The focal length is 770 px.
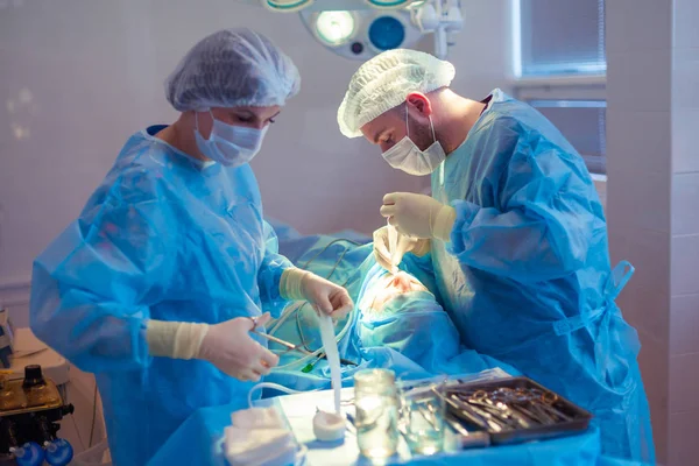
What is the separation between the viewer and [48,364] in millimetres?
2490

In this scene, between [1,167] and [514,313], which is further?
[1,167]

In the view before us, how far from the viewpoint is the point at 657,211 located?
2580mm

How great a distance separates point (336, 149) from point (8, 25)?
4.65 feet

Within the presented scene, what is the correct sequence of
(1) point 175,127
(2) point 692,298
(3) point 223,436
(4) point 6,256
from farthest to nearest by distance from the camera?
(4) point 6,256, (2) point 692,298, (1) point 175,127, (3) point 223,436

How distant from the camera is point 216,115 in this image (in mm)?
1747

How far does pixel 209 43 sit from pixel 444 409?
93cm

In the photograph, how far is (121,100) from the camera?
3.13m

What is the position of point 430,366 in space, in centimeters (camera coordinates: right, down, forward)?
(21, 34, 199)

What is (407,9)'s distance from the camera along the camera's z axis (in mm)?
2783

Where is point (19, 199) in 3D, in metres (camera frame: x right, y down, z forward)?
(-1.30, -0.13, 3.04)

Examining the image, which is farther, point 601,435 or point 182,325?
point 601,435

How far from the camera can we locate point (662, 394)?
8.72ft

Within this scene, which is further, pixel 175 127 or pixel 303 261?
pixel 303 261

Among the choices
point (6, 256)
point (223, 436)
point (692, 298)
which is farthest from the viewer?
point (6, 256)

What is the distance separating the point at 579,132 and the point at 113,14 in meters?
2.01

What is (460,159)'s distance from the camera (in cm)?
220

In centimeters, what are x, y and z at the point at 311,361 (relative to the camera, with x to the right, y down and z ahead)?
(-11, 36, 216)

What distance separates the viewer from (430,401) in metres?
1.53

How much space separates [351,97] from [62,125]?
1.37m

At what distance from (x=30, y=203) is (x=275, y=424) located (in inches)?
78.8

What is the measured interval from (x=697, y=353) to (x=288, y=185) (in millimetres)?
1767

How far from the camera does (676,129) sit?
2477mm
